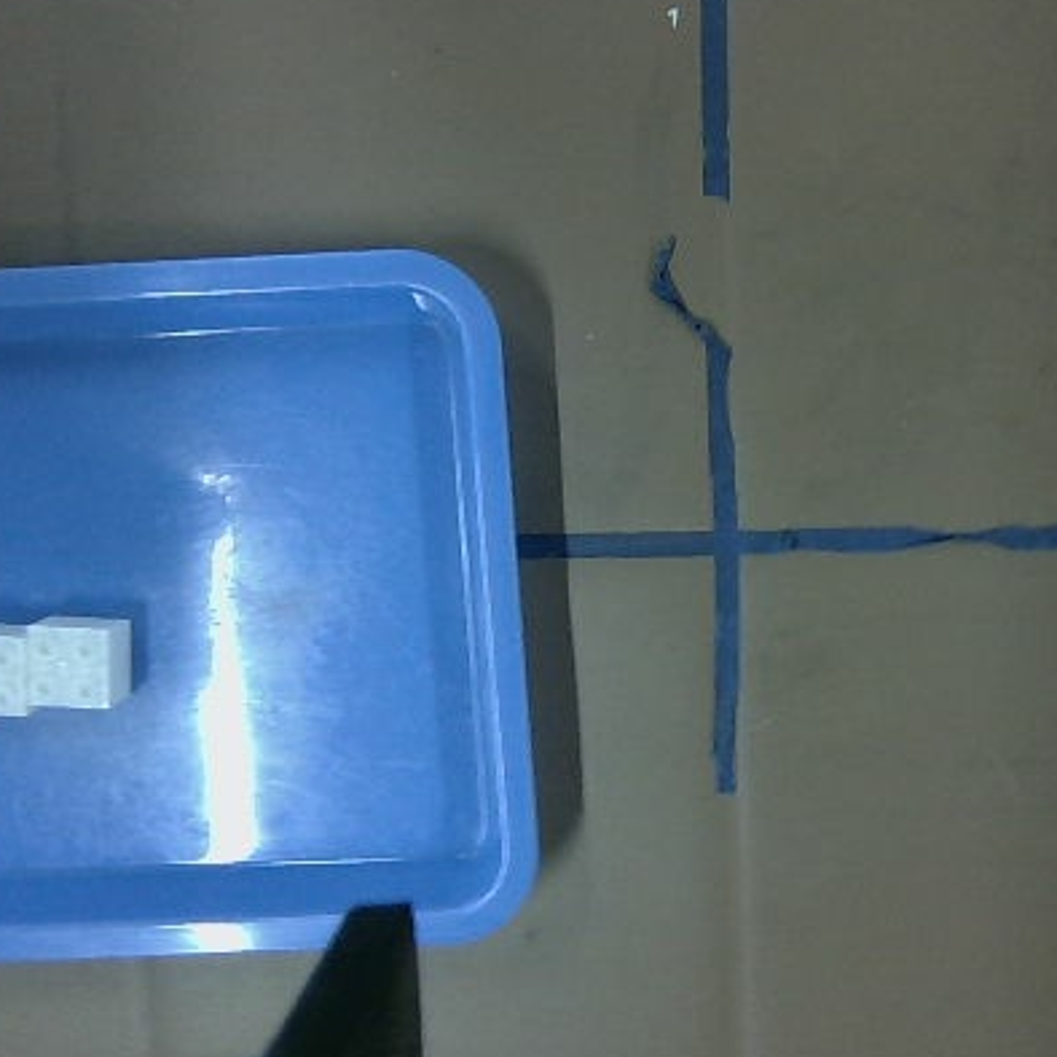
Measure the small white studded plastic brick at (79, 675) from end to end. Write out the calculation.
Real span ~ 3.5 cm
Opposite edges: (79, 618), (79, 706)
Span in the image = 706 - 618 = 88 px
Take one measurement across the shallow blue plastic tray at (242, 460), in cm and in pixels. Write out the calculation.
Real span ~ 26.2 cm
Opposite edges: (159, 263), (187, 949)
Span in the image = sqrt((187 - 159)**2 + (949 - 263)**2) = 687 px
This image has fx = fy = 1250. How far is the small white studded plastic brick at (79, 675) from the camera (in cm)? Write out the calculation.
Depth = focal length * real span / span in the image = 1250 * 3.5 / 88 = 49.7 cm
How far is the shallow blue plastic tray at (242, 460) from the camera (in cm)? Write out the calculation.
Depth = focal length * real span / span in the image = 1250 * 26.2 / 687 = 47.7 cm
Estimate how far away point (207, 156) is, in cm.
48.4
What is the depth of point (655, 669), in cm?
49.6
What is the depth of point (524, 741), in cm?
47.1
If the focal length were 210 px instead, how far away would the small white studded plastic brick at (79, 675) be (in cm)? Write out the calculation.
Depth = focal length * real span / span in the image = 210 * 3.5 / 88 = 8.4 cm
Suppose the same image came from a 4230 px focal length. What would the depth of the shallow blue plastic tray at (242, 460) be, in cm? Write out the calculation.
Depth = focal length * real span / span in the image = 4230 * 26.2 / 687 = 161.3 cm
